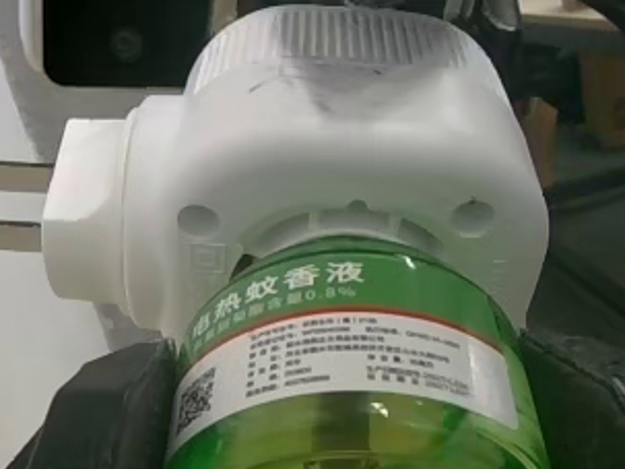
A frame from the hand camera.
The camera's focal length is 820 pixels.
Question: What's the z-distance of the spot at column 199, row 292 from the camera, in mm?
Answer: About 116 millimetres.

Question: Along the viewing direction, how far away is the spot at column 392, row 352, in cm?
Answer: About 7.6 centimetres.

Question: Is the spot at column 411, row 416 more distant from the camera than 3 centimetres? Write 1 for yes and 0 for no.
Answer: 1

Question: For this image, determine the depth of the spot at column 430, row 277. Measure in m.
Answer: About 0.085 metres.

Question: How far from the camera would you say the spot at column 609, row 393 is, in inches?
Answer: About 2.9 inches.

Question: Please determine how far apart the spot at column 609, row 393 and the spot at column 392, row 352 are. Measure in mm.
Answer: About 20 millimetres.

